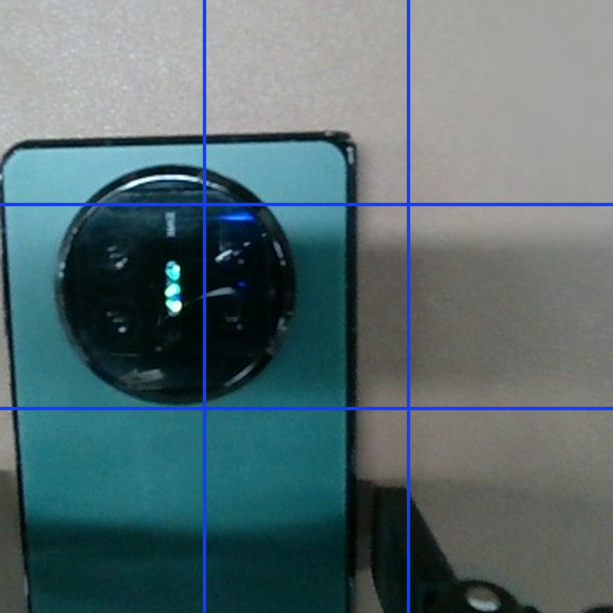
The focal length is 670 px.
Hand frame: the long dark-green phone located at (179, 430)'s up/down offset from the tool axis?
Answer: The long dark-green phone located at (179, 430) is 27 mm up.
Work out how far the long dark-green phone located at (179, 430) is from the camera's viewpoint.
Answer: Estimated at 139 mm.
